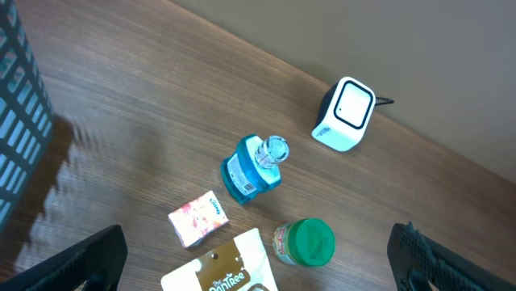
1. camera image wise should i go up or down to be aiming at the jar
down
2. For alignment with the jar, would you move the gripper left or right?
right
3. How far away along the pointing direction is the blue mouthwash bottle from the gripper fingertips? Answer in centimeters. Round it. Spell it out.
twenty-one centimetres
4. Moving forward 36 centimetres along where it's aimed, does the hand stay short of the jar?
no
